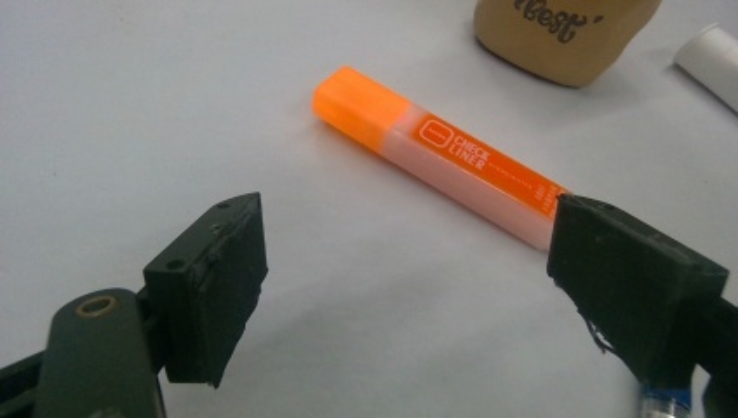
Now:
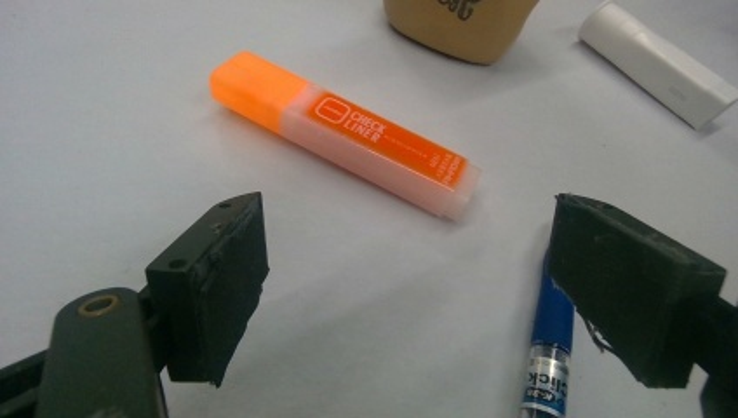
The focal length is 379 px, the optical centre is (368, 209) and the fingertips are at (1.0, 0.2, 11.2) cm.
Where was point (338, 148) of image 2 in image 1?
[442, 174]
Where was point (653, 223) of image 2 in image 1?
out of view
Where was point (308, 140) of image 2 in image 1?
[412, 162]
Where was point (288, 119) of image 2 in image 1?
[391, 139]
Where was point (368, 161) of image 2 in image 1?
[471, 188]
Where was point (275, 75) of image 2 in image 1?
[378, 93]
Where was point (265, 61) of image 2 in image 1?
[366, 78]
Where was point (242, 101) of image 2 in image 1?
[344, 118]
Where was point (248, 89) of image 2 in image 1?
[351, 106]
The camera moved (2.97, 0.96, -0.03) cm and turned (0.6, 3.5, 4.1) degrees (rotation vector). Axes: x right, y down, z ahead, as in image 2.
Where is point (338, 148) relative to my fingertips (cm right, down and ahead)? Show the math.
Match in image 1: (442, 174)
Lens distortion: small
With the camera's turn undone = (442, 174) rotated by (-0.6, -3.5, -4.1) degrees = (416, 174)
Shift in x = 416 - 338 = 78 px
Pixels from centre = 416 - 368 = 48 px
Depth = (focal length * move right - pixels from centre * move ahead) / shift = (379 * 2.97 - 48 * (-0.03)) / 78 = (1125.63 - (-1.44)) / 78 = 1127.07 / 78 = 14.4 cm
Right of the camera = (x - centre x) * depth / focal length = (338 - 368) * 14.4 / 379 = -1.1 cm
Down from the camera = (y - centre y) * depth / focal length = (148 - 209) * 14.4 / 379 = -2.3 cm
Offset = (right, down, depth) - fingertips = (-1.1, -2.3, 14.4) - (1.0, 0.2, 11.2) = (-2.1, -2.5, 3.2) cm
Between the fingers? no
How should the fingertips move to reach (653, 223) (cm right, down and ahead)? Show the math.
Match in image 1: out of view, so can't triangulate
Estimated depth: about 16.1 cm
Right of the camera = (x - centre x) * depth / focal length = (653 - 368) * 16.1 / 379 = 12.1 cm
Down from the camera = (y - centre y) * depth / focal length = (223 - 209) * 16.1 / 379 = 0.6 cm
Offset = (right, down, depth) - fingertips = (12.1, 0.6, 16.1) - (1.0, 0.2, 11.2) = (11.1, 0.4, 4.9) cm
Between the fingers? no
